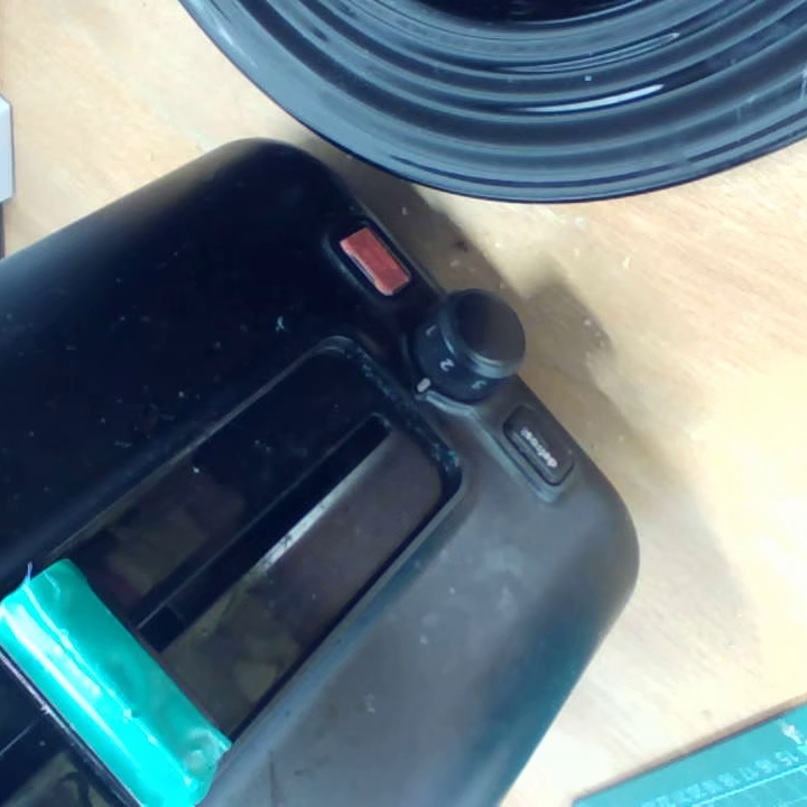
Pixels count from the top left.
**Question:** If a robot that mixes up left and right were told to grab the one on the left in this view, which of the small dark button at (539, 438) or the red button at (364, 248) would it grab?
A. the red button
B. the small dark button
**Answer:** B

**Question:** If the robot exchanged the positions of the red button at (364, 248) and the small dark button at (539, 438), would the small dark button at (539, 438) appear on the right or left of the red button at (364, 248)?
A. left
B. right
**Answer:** A

